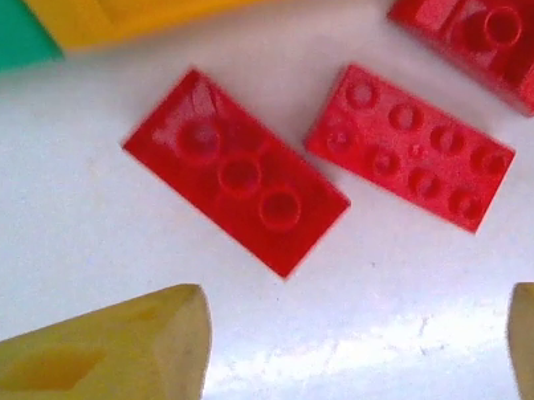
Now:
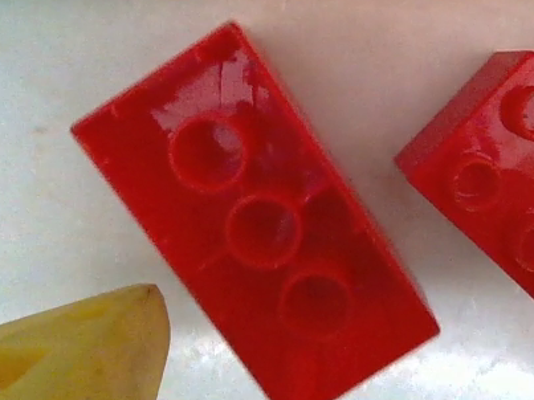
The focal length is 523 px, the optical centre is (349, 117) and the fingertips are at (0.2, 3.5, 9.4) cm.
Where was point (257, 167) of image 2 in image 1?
[227, 143]
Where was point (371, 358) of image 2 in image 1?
[318, 227]
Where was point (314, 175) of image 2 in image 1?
[260, 140]
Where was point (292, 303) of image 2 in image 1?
[266, 211]
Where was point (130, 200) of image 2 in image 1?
[163, 177]
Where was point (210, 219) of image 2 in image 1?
[209, 178]
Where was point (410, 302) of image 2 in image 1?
[330, 194]
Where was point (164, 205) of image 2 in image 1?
[182, 176]
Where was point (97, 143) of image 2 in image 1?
[135, 151]
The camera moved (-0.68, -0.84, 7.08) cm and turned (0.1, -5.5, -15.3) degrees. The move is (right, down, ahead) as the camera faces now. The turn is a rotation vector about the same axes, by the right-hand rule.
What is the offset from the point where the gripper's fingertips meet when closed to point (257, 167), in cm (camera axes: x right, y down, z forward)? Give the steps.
Same point in image 1: (227, 143)
Lens distortion: small
Without the rotation = (227, 143) rotated by (-0.1, 5.5, 15.3) degrees = (276, 117)
Disparity in y = 117 - 167 = -50 px
Pixels from centre = 117 - 117 = 0 px
Depth = (focal length × move down - pixels from centre × move ahead) / disparity = (523 × (-0.84) - 0 × 7.08) / (-50) = (-439.32 - 0) / (-50) = -439.32 / (-50) = 8.8 cm
Right of the camera = (x - centre x) × depth / focal length = (257 - 349) × 8.8 / 523 = -1.5 cm
Down from the camera = (y - centre y) × depth / focal length = (167 - 117) × 8.8 / 523 = 0.8 cm
Offset = (right, down, depth) - fingertips = (-1.5, 0.8, 8.8) - (0.2, 3.5, 9.4) = (-1.7, -2.7, -0.6) cm
Would the fingertips close on that exact spot? no
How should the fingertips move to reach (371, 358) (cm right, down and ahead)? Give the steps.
Same point in image 1: (318, 227)
Lens distortion: small
Without the rotation = (318, 227) rotated by (-0.1, 5.5, 15.3) degrees = (340, 222)
Disparity in y = 222 - 358 = -136 px
Pixels from centre = 222 - 117 = 105 px
Depth = (focal length × move down - pixels from centre × move ahead) / disparity = (523 × (-0.84) - 105 × 7.08) / (-136) = (-439.32 - 743.4) / (-136) = -1182.72 / (-136) = 8.7 cm
Right of the camera = (x - centre x) × depth / focal length = (371 - 349) × 8.7 / 523 = 0.4 cm
Down from the camera = (y - centre y) × depth / focal length = (358 - 117) × 8.7 / 523 = 4.0 cm
Offset = (right, down, depth) - fingertips = (0.4, 4.0, 8.7) - (0.2, 3.5, 9.4) = (0.2, 0.5, -0.7) cm
Would the fingertips close on that exact spot? yes
